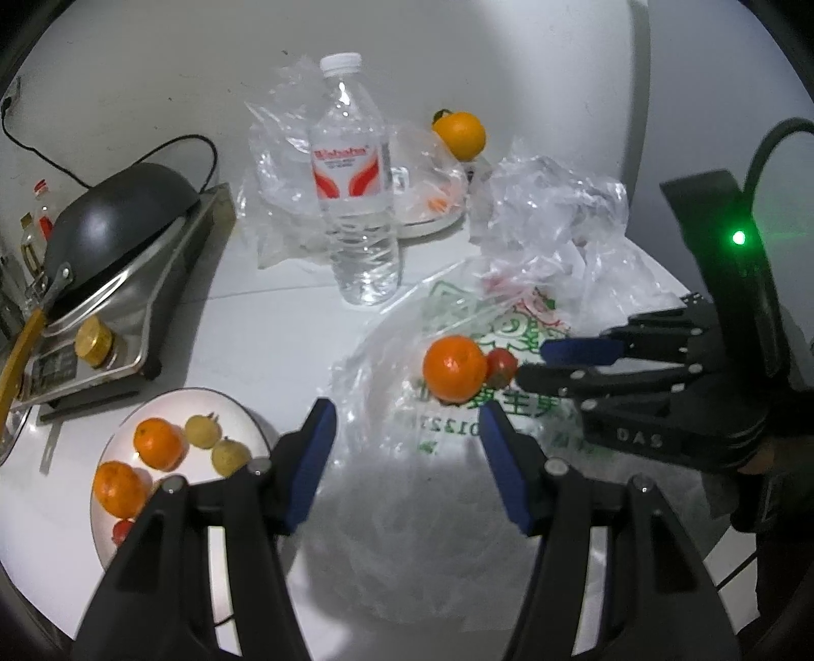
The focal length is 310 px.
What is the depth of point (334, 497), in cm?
16.4
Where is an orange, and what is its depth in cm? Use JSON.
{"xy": [453, 370], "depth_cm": 19.4}
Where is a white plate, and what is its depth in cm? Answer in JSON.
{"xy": [176, 404], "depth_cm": 18.9}
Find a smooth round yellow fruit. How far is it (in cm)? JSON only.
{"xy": [462, 131], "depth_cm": 42.7}
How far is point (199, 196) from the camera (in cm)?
38.2
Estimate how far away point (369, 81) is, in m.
0.424
